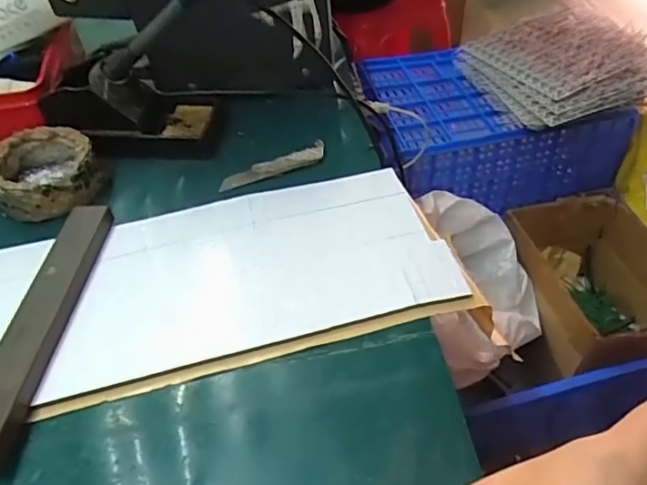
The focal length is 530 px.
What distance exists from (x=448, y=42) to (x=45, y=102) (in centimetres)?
127.2

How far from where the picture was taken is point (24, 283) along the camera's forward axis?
41.5 centimetres

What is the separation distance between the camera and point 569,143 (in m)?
1.052

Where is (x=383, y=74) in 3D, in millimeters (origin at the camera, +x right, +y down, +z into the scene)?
(135, -373, 1164)

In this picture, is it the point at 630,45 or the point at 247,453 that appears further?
the point at 630,45

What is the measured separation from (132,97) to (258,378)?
298 mm

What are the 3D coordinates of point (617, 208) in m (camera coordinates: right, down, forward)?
(0.621, -0.071, 1.065)

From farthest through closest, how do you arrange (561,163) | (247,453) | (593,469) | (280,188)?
(561,163) → (280,188) → (247,453) → (593,469)

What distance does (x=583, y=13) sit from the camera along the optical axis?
220.0 cm

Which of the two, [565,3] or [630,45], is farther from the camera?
[565,3]

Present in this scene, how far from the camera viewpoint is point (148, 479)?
1.036 ft

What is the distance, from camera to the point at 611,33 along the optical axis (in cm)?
110.7

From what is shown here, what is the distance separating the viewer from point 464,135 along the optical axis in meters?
1.037

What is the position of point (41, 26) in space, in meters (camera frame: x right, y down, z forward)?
(-0.270, -0.208, 0.536)

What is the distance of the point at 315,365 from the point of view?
1.163 feet

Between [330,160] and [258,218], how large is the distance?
10.4 cm

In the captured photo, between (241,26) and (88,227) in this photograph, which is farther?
(241,26)

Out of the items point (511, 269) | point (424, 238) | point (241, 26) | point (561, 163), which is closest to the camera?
point (424, 238)

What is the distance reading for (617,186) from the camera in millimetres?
1105

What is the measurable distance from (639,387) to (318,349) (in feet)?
2.334

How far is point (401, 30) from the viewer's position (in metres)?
1.406

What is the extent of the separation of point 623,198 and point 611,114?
0.583 feet

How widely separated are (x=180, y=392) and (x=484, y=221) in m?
0.741
